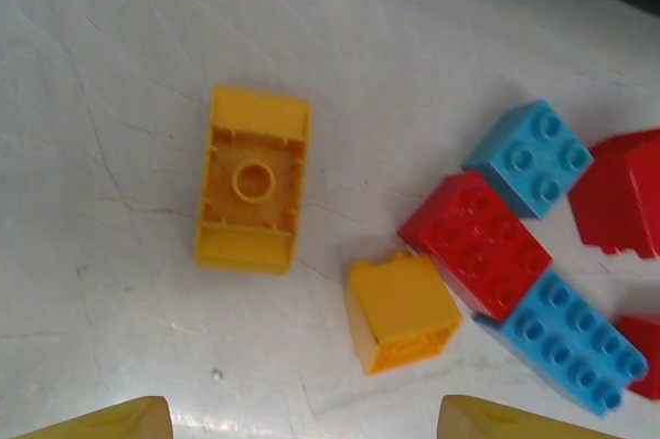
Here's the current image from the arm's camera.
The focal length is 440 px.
> Which of the red brick near [475, 244] or the upturned yellow brick near [253, 178] has the larger y coordinate if y increases downward in the image?
(A) the red brick
(B) the upturned yellow brick
A
> If you pan a magnifier downward starting at the photo's top edge, which of the upturned yellow brick near [253, 178] or the small yellow brick near [401, 312] does it pass over first?
(A) the small yellow brick
(B) the upturned yellow brick
B
> If a detector's box for the small yellow brick near [401, 312] landed squarely on the upturned yellow brick near [253, 178], is the box displaced to the left or right of where it belongs?
(A) right
(B) left
B
> To put the upturned yellow brick near [253, 178] on the opposite side of the red brick near [475, 244] in the camera's view, should it be moved right or left?
(A) left
(B) right
B
> When a scanner sweeps this picture from top to bottom, does it reach the small yellow brick near [401, 312] later than the red brick near [475, 244]?
(A) yes
(B) no
A
